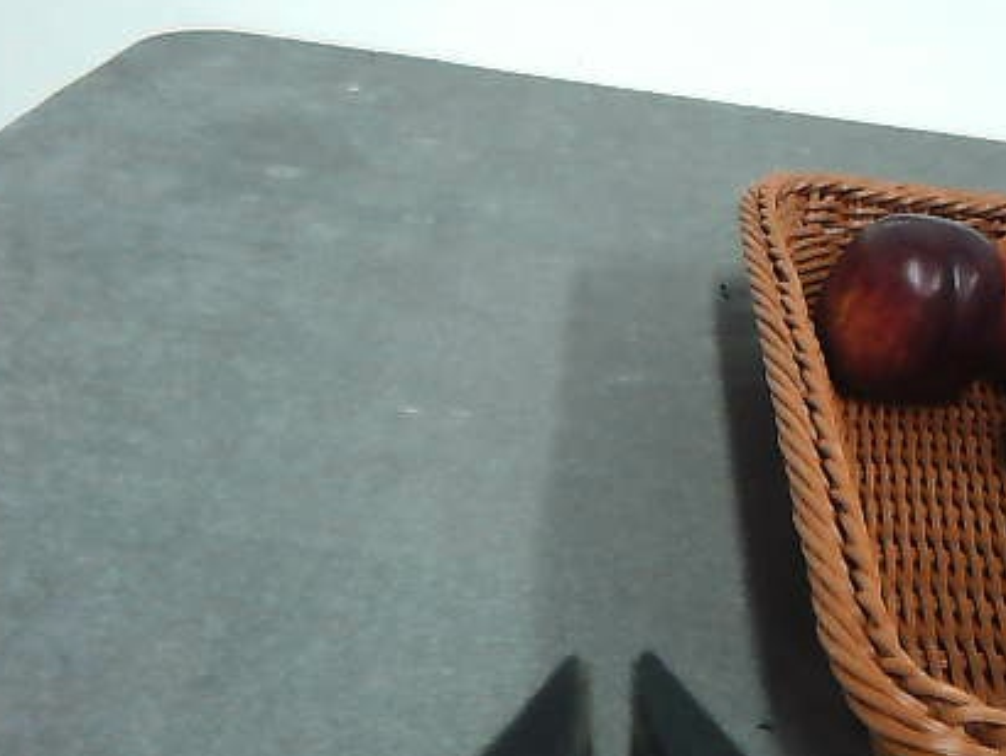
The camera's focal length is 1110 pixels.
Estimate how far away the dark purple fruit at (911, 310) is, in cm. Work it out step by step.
Physical size ≈ 6.4 cm
Edges: (911, 214), (911, 401)
Apparent size = 401 − 214 = 187 px
Distance = focal length × physical size / apparent size = 1110 × 6.4 / 187 = 38.0 cm
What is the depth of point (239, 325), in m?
0.396
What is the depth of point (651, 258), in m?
0.491
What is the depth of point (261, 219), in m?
0.471
